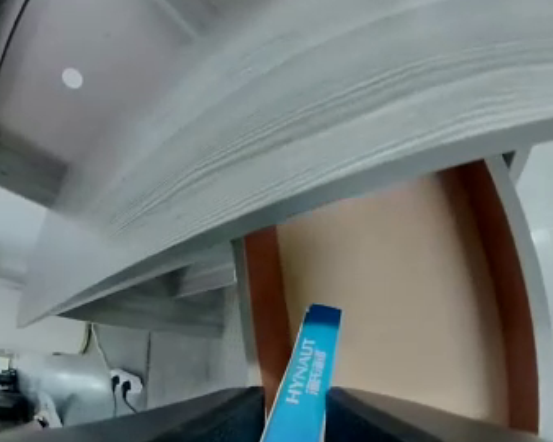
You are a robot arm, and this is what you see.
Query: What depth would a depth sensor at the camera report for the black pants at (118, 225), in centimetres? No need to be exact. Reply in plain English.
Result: I can't tell, because I don't see any black pants.
Query: Estimate the distance between the camera and pixel (470, 184). I need it in centimetres. No need to be exact. Reply in plain English.
Result: Pixel (470, 184) sits 16 cm from the camera.
Query: Is pixel (311, 267) less than 29 cm away from where the picture was taken?
Result: Yep
Query: Give a pixel on the open desk drawer, and its distance along the optical axis in centimetres.
Result: (401, 287), 17 cm
